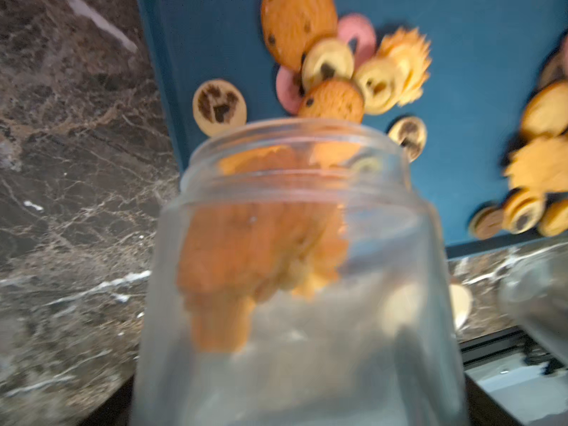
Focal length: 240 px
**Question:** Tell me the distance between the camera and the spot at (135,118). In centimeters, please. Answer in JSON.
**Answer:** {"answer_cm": 14.2}

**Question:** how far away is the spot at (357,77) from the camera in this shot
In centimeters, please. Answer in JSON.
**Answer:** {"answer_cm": 14.0}

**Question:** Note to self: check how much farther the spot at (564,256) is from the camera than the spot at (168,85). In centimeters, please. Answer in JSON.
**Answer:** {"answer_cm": 13.3}

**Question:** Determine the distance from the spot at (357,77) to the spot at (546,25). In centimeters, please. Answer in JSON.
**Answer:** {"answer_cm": 14.8}

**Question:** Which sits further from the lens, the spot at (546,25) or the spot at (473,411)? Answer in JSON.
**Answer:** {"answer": "spot at (546,25)"}

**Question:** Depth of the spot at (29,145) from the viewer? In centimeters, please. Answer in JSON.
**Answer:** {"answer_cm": 13.9}

